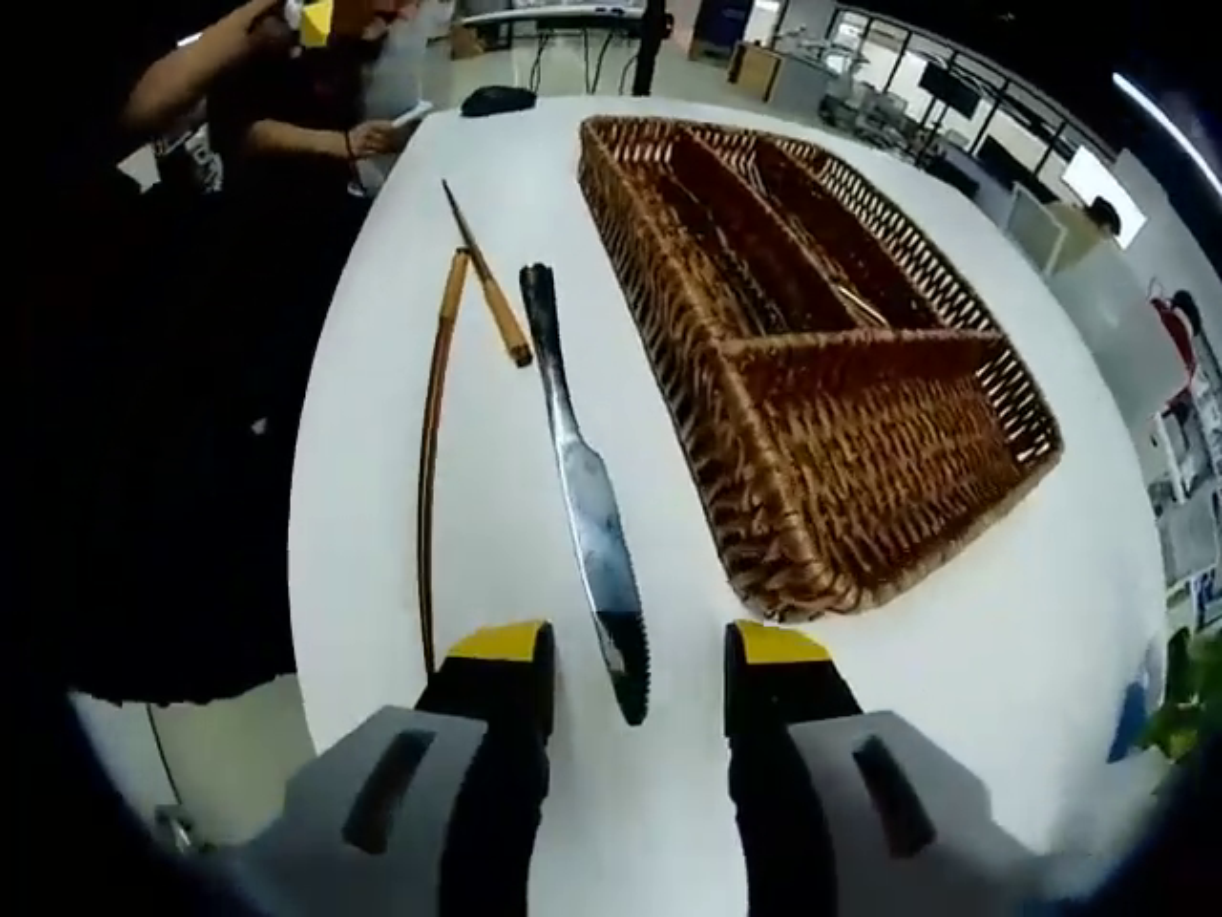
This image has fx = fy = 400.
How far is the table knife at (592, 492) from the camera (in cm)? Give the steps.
True span: about 1.9 cm
Opposite edges: (566, 499), (612, 488)
Apparent span = sqrt((612 - 566)^2 + (499 - 488)^2) = 47 px
Depth = focal length * true span / apparent span = 400 * 1.9 / 47 = 16.2 cm
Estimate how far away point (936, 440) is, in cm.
19.0
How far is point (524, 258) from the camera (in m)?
0.22
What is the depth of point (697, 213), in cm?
25.6
